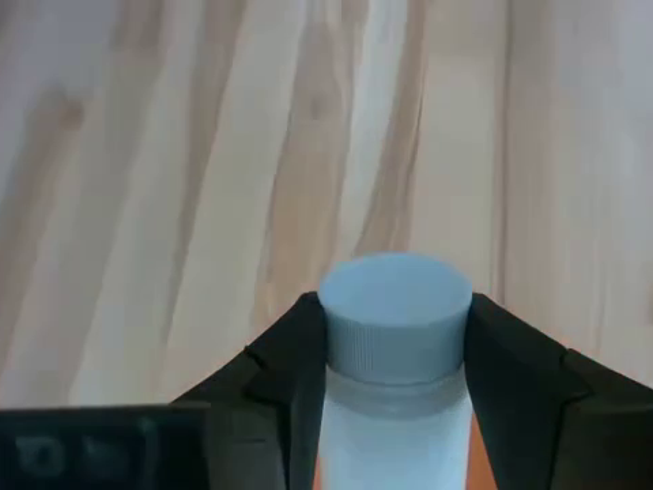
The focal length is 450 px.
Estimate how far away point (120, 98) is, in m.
0.294
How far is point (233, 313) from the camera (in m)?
0.255
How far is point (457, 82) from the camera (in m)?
0.297
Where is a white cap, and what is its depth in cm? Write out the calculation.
Position in the image: (395, 297)
Endpoints: (327, 319), (465, 319)
Size in pixels = 465 - 327 = 138 px
True size ≈ 2.9 cm
Depth = focal length · true size / size in pixels = 450 · 2.9 / 138 = 9.5 cm
